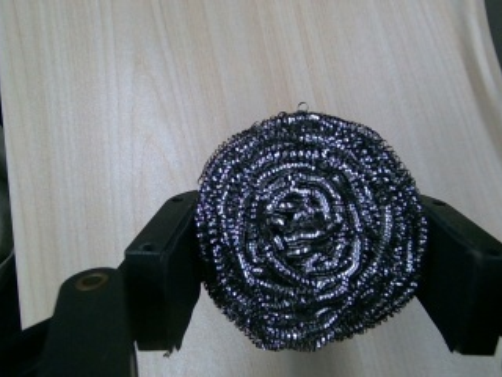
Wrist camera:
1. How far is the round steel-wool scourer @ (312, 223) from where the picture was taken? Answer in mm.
approximately 76 millimeters
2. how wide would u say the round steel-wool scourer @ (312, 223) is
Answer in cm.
approximately 5 centimeters
